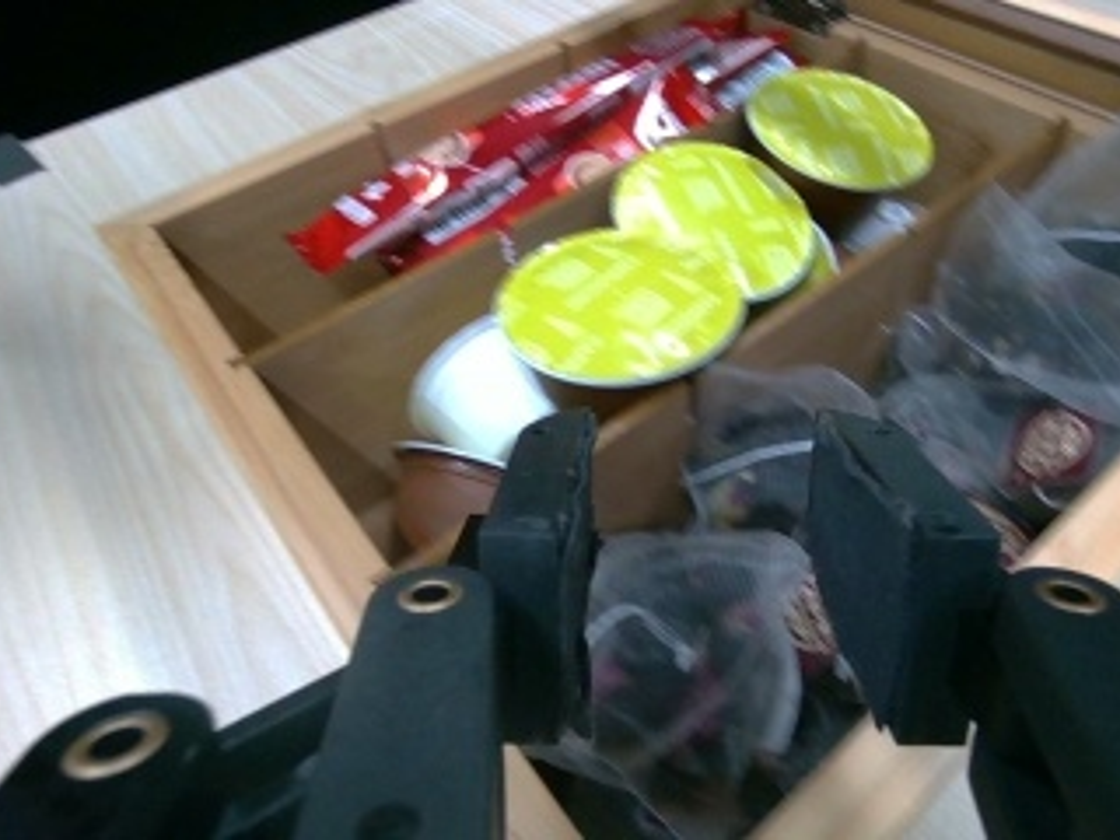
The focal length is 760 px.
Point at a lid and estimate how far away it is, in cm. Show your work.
Pixel: (617, 306)
Endpoints: (495, 309), (743, 309)
Size in pixels = 743 − 495 = 248 px
Actual size ≈ 5.3 cm
Distance from the camera = focal length × actual size / size in pixels = 760 × 5.3 / 248 = 16.2 cm
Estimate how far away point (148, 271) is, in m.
0.19
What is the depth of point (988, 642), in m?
0.07
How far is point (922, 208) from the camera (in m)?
0.24
